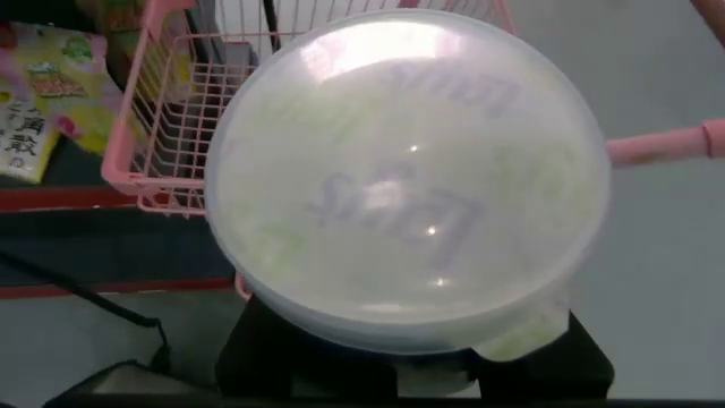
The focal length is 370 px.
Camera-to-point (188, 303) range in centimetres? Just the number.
104.6
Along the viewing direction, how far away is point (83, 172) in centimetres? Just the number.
61.1
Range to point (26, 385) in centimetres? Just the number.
96.6
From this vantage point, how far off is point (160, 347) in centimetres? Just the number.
98.9
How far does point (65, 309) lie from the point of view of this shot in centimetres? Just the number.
102.8
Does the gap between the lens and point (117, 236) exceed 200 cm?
No
